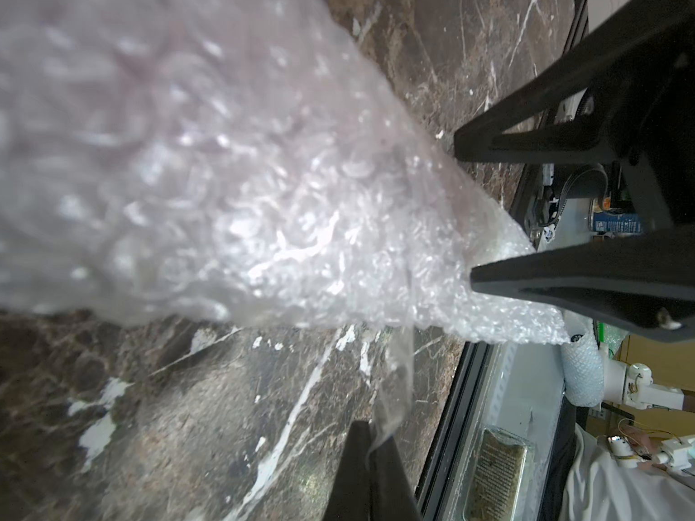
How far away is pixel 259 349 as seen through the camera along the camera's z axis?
0.127 m

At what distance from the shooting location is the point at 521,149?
131 millimetres

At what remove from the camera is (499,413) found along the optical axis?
13.19 inches

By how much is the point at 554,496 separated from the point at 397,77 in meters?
1.045

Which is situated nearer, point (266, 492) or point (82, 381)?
point (82, 381)

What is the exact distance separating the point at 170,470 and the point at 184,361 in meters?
0.035

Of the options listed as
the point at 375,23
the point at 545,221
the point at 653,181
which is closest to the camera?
the point at 653,181

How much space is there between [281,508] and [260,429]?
0.142 feet

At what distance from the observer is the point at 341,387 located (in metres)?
0.162

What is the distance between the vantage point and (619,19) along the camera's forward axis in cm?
9.5

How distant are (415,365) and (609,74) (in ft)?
0.578

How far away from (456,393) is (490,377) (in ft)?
0.215

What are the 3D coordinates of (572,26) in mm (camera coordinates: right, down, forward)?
(319, -310, 412)

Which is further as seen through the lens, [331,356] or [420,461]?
[420,461]

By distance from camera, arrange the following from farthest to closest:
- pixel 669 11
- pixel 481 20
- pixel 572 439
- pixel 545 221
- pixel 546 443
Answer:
pixel 572 439 > pixel 546 443 > pixel 545 221 > pixel 481 20 > pixel 669 11

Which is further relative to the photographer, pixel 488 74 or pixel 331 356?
pixel 488 74

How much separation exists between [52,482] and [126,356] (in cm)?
3.4

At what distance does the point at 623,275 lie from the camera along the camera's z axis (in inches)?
3.11

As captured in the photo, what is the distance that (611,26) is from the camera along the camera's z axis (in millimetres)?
96

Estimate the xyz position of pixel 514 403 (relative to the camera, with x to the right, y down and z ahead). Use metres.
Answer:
(0.214, 0.170, 0.373)

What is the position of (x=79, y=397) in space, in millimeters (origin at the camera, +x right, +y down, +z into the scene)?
(-75, 36, 90)

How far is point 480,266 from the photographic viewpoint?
0.103 metres

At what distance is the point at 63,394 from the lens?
8.8cm
